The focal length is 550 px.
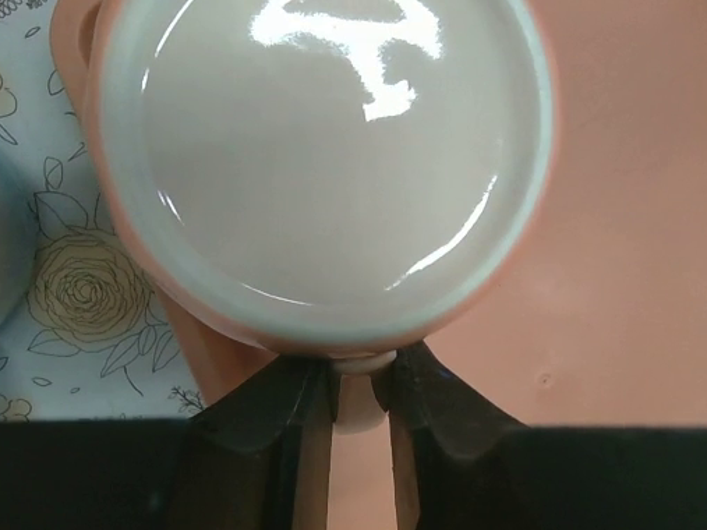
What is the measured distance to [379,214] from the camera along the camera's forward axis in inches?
3.54

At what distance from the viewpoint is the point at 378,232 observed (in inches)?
3.57

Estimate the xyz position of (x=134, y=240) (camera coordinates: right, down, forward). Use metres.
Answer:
(-0.036, -0.004, 0.090)

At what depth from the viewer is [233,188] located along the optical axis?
8.7 cm

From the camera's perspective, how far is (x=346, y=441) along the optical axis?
0.198m

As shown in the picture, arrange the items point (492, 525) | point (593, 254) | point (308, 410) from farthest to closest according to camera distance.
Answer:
point (593, 254) > point (308, 410) > point (492, 525)

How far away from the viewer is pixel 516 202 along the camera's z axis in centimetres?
9.4

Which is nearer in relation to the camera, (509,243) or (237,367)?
(509,243)

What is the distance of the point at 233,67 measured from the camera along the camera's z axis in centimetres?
8.4

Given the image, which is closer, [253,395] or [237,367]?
[253,395]

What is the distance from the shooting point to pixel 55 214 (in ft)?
0.590

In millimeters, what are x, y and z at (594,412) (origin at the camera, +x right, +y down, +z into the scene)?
(100, 61, 223)

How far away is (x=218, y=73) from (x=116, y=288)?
4.96 inches

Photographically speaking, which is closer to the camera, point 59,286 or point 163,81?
point 163,81

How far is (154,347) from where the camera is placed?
0.195m

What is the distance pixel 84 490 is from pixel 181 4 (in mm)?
75

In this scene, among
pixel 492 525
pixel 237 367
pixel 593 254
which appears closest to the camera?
pixel 492 525

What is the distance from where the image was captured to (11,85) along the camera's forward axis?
170mm

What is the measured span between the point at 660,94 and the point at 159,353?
0.680 ft

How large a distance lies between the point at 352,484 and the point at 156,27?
0.559ft

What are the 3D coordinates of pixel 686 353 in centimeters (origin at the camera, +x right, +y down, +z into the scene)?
(14.2, 3.8, 22.7)

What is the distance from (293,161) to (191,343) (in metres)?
0.089

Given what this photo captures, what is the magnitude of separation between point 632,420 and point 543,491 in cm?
23.0
